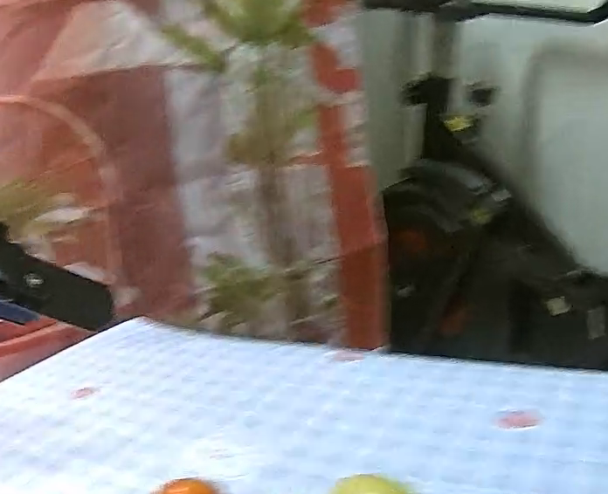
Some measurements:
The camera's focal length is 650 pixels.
The distance from the camera to the point at x=68, y=170 is 0.934 m.
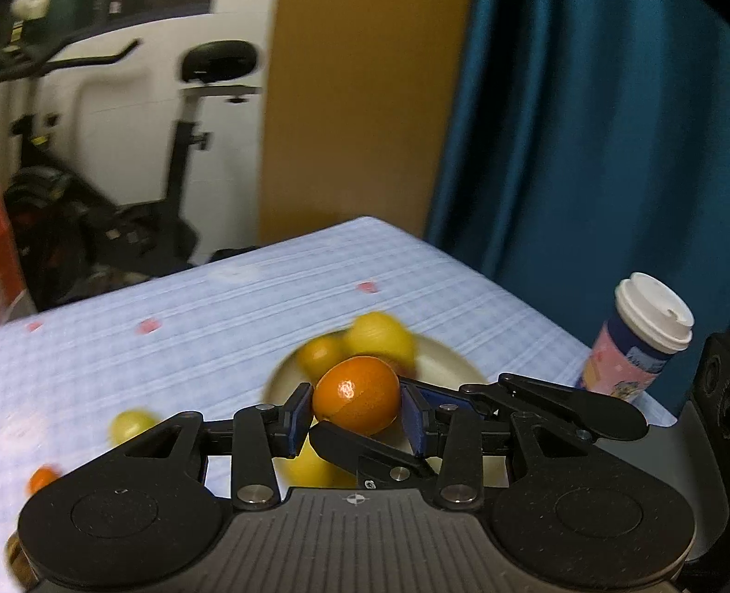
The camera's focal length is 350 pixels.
The distance from the camera to the point at x=549, y=138 is 0.412 m.
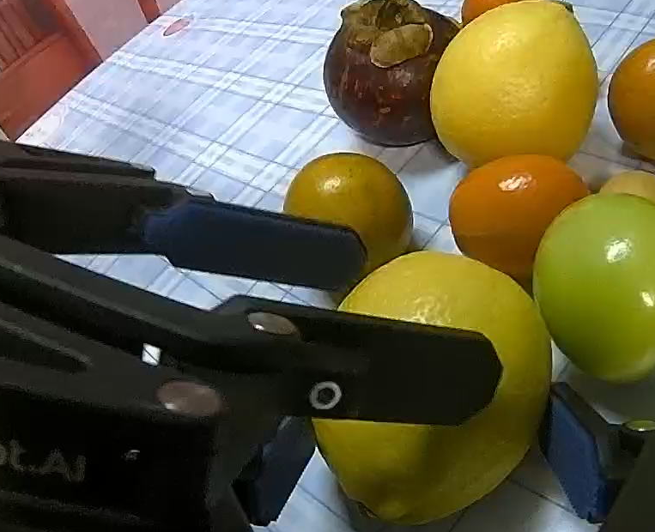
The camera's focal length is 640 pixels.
The distance from the camera to the point at x=77, y=360 is 0.072 m.
